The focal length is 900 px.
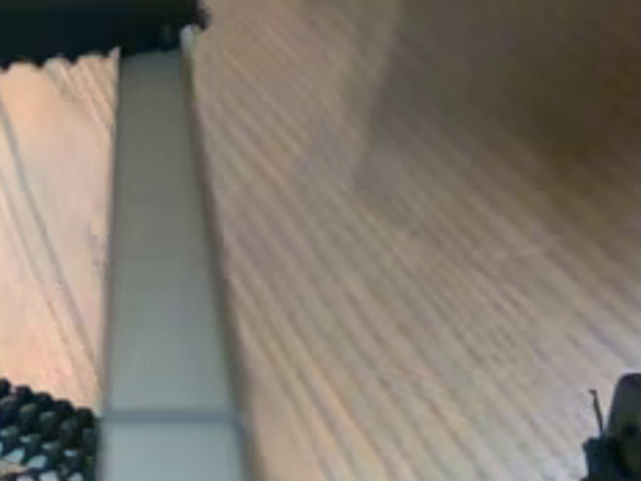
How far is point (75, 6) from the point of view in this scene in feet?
0.32

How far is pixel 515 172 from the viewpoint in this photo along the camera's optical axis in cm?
18.7

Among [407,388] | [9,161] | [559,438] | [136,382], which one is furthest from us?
[9,161]

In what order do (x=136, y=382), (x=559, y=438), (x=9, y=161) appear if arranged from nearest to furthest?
(x=136, y=382) → (x=559, y=438) → (x=9, y=161)

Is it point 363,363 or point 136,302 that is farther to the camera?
point 363,363

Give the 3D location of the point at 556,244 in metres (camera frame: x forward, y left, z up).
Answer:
(0.180, -0.042, 0.000)

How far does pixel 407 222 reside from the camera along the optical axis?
209mm

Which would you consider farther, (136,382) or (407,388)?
(407,388)

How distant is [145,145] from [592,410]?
0.12m

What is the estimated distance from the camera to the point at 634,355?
0.556ft

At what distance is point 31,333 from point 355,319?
0.709ft

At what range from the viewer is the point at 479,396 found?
19.6 cm

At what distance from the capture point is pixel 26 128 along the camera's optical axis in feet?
1.29

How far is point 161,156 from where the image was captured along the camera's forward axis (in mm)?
78

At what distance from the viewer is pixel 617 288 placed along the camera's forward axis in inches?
6.75

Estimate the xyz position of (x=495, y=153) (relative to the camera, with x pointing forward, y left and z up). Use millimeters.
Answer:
(190, -34, 18)

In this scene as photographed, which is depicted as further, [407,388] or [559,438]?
[407,388]

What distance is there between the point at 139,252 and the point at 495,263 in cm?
13.4

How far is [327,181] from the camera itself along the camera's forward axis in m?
0.23

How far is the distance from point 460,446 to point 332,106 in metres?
0.08

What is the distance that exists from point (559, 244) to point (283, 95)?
0.09 meters

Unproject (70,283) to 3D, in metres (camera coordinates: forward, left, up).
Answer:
(0.356, 0.101, -0.018)

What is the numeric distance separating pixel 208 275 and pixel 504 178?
0.440 ft
